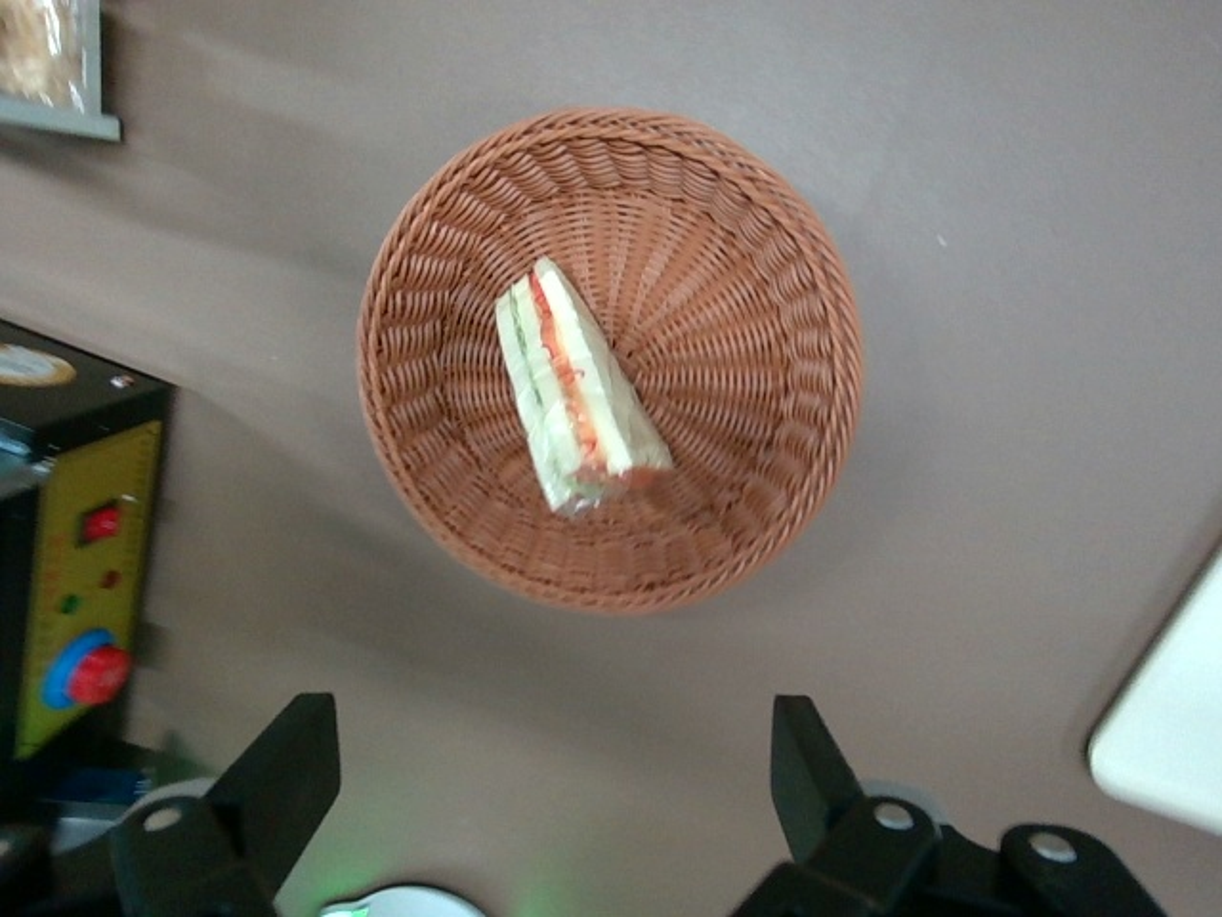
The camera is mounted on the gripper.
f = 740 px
### Real dimensions only: which is smaller, the sandwich at (573,390) or the reddish-brown wicker basket at (764,306)?
The sandwich

### If the robot picked up the yellow panel at (77,574), which horizontal direction would it need to carry it to reach the reddish-brown wicker basket at (764,306)?
Right

### Horizontally in the photo, is the path from the sandwich at (573,390) to the reddish-brown wicker basket at (764,306) to the right or to the left?
Right

### To get the cream tray at (1165,736) to the horizontal middle of the wrist-camera image, which way does it need to be moved sideways?
Left

### Assuming the yellow panel at (77,574) stays put, should the sandwich at (573,390) be carried down or up in the picture to reach it?
Down

